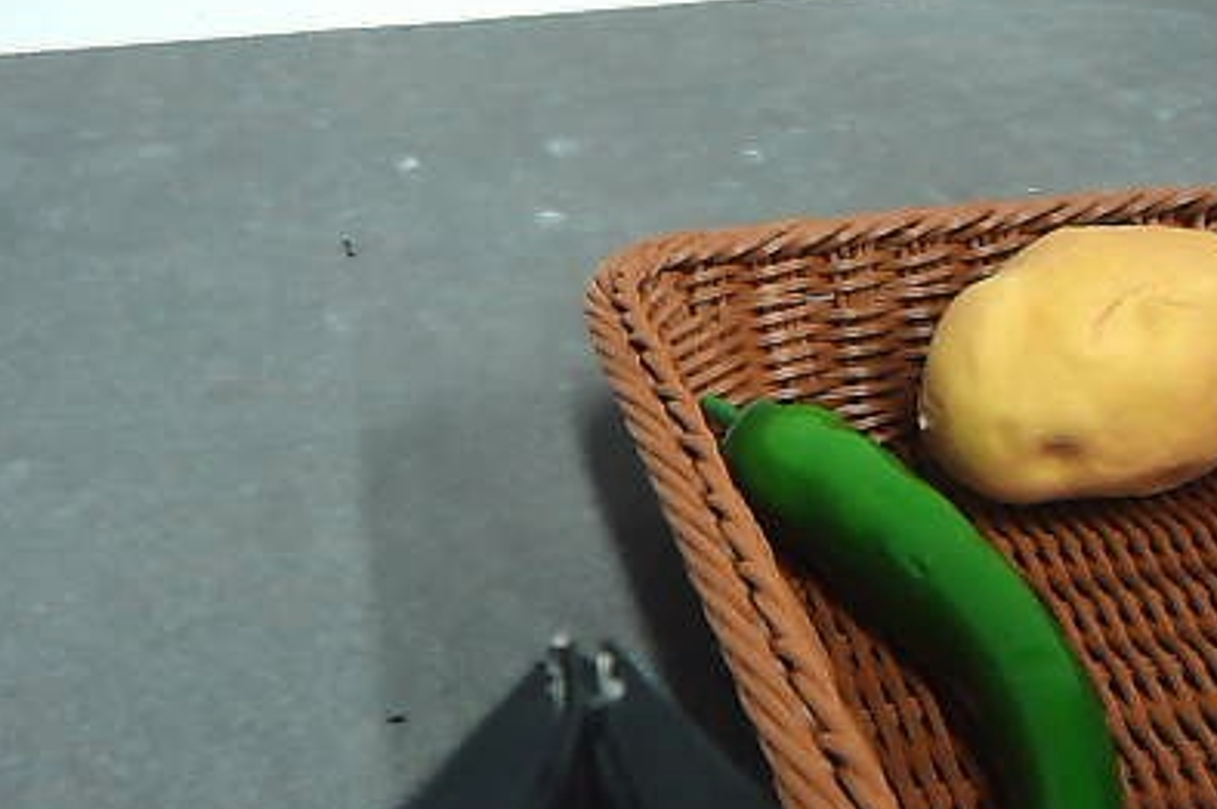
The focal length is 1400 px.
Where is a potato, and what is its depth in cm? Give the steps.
Location: (1119, 356)
Opposite edges: (1094, 228), (1115, 496)
Apparent size = √((1115 - 1094)² + (496 - 228)²) = 269 px
Physical size ≈ 6.4 cm
Distance = focal length · physical size / apparent size = 1400 · 6.4 / 269 = 33.3 cm
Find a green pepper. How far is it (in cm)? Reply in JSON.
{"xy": [838, 498], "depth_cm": 30.2}
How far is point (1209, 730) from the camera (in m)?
0.279
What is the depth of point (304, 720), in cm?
30.3
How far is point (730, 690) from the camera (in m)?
0.307
